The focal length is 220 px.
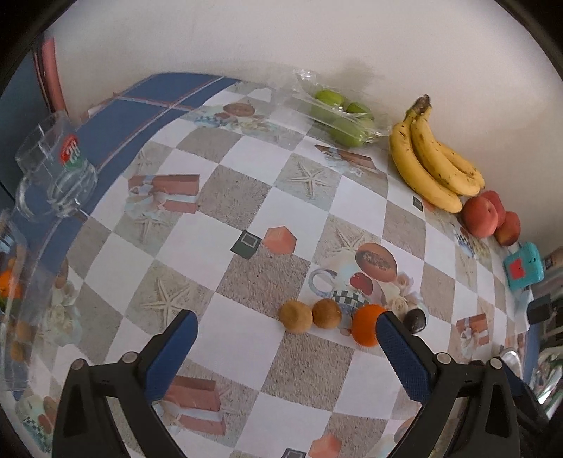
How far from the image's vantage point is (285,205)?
0.221 meters

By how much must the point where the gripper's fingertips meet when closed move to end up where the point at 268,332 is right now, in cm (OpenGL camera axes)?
(-1.4, -3.5, -3.7)

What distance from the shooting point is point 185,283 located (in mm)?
171

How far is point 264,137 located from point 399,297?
0.832ft

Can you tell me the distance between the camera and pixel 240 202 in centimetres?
21.3

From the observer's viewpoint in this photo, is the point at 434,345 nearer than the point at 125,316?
No

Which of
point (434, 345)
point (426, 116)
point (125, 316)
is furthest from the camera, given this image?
point (426, 116)

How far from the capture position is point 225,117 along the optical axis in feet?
0.894

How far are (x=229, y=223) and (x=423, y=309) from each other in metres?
0.230

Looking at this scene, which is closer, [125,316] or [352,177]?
[125,316]

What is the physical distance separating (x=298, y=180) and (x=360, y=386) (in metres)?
0.223

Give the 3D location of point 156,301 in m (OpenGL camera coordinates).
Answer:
(-0.111, -0.046, -0.159)

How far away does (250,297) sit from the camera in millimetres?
178

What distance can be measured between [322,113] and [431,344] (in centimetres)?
32.6

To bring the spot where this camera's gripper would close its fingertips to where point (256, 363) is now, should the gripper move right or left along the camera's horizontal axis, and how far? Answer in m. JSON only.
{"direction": "left", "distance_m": 0.023}

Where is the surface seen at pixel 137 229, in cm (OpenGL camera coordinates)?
(-14.9, 1.8, -18.0)

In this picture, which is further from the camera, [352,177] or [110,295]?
[352,177]

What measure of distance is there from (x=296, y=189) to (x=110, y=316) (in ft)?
0.758

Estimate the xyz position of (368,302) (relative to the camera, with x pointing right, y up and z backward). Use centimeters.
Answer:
(8.1, -5.3, -19.5)

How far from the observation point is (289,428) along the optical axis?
0.134 meters

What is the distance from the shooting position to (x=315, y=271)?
19.9cm

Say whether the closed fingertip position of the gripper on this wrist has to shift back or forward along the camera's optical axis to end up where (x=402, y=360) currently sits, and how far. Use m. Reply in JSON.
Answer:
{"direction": "back", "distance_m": 0.055}

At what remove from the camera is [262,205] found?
0.709ft

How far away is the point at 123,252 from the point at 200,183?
10.9cm

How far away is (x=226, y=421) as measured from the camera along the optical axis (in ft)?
0.421

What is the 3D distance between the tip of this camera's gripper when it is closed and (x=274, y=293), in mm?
54

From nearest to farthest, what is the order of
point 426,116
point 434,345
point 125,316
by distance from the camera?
point 125,316
point 434,345
point 426,116
